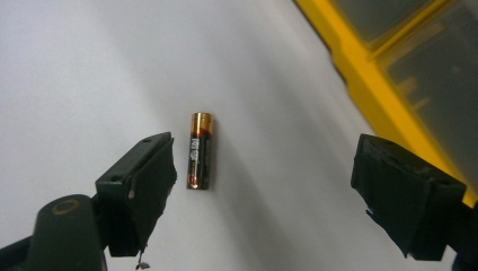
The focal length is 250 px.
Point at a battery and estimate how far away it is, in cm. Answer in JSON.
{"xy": [201, 149], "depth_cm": 15.4}
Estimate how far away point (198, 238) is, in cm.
15.6
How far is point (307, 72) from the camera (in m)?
0.18
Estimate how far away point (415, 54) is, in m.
0.13
